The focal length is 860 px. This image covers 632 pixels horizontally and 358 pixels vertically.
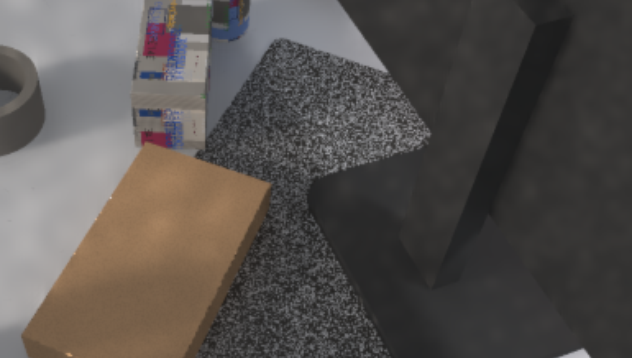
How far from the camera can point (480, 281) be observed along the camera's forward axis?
2.316 feet

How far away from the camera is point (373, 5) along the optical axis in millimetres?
716

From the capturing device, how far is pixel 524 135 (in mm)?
573

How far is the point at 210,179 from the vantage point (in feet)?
2.33

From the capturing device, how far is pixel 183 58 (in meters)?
0.75

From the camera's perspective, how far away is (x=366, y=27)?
73.7 centimetres

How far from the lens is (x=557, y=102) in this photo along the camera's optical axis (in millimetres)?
534

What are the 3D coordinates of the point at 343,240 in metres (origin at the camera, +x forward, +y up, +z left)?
(0.717, -0.051, -0.022)

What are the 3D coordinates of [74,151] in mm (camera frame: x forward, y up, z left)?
(763, 25, 218)

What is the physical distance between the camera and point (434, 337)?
0.67 m

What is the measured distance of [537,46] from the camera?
505mm

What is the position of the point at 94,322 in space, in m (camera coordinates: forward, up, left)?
(0.615, -0.105, 0.162)
